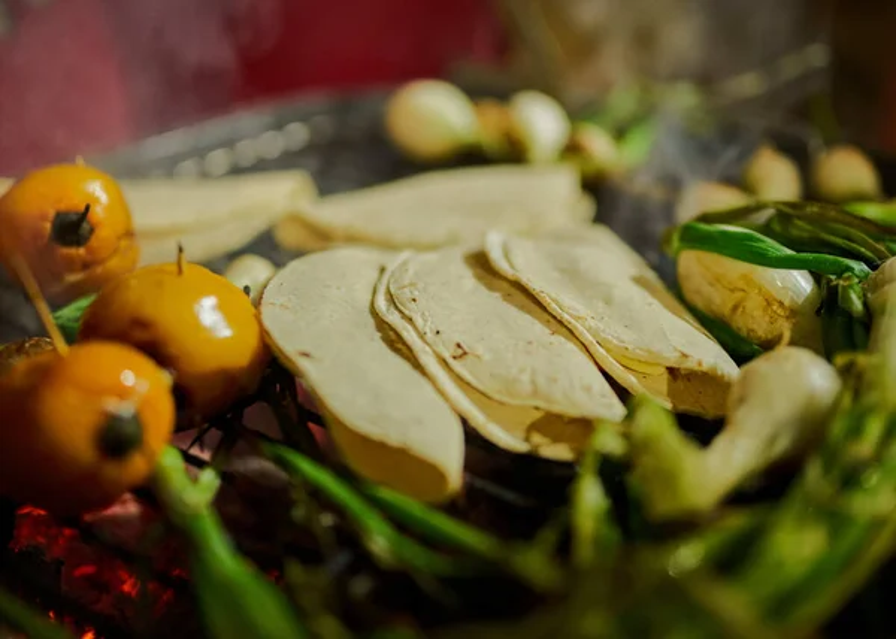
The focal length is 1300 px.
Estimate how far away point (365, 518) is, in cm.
34.8
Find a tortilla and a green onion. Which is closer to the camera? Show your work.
Tortilla: pixel (442, 209), depth ≈ 59.4 cm
Green onion: pixel (365, 517), depth ≈ 34.9 cm
Compare the depths: 34.9 < 59.4
Answer: green onion
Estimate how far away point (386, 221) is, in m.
0.581
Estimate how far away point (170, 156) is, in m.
0.706
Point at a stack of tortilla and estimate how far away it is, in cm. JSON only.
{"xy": [484, 348], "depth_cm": 40.3}
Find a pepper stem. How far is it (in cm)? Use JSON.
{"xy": [38, 302], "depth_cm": 37.1}
